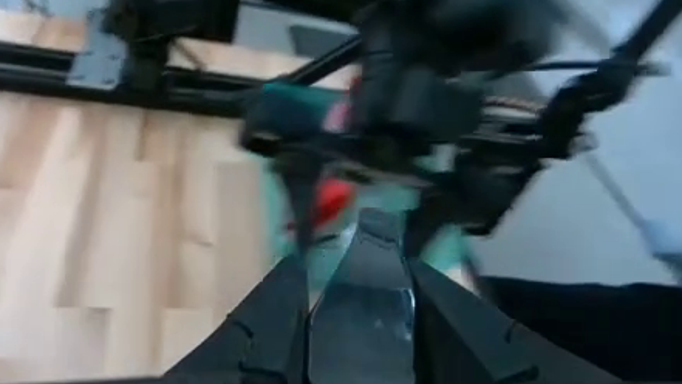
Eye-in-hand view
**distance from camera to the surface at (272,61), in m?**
0.814

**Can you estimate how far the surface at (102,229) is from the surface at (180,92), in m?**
0.248

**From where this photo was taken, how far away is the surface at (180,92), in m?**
0.672

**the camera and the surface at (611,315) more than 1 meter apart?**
No.

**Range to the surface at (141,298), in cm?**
45.5

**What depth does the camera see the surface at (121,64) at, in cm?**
59.6

